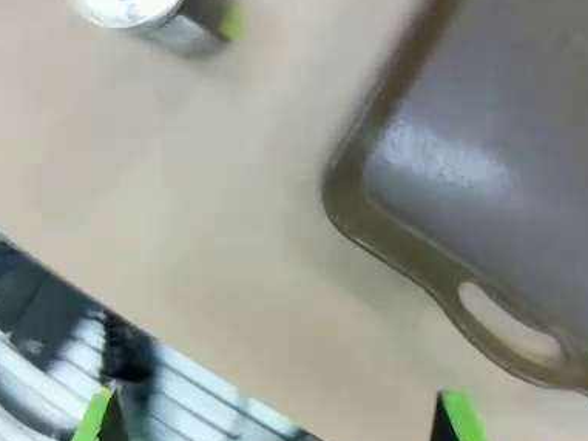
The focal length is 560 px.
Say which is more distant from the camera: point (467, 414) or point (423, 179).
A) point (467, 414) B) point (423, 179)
B) point (423, 179)

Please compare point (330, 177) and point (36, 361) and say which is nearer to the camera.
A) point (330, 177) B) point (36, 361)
A) point (330, 177)

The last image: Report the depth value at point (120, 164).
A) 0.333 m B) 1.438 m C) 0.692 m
A) 0.333 m

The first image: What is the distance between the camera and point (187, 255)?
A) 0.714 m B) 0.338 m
B) 0.338 m

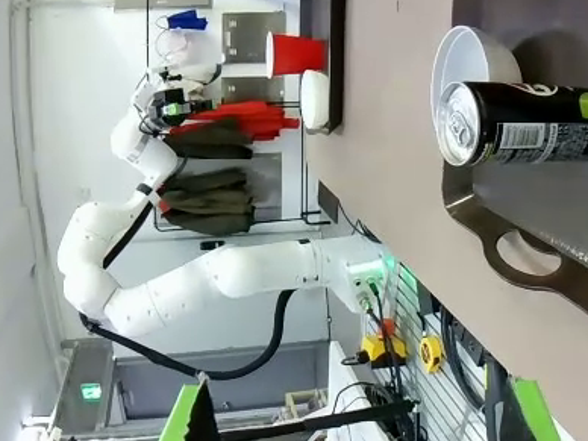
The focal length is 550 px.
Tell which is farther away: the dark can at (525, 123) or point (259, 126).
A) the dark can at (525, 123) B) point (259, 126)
B) point (259, 126)

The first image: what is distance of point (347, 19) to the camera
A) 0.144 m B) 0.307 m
B) 0.307 m

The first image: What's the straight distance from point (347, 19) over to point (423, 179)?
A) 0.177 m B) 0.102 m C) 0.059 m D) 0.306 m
B) 0.102 m

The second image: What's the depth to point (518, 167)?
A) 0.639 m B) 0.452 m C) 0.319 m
B) 0.452 m

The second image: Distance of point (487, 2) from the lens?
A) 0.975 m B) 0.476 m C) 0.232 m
B) 0.476 m

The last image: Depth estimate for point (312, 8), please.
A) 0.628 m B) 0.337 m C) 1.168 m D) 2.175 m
C) 1.168 m

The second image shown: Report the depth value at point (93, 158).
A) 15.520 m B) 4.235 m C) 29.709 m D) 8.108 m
B) 4.235 m

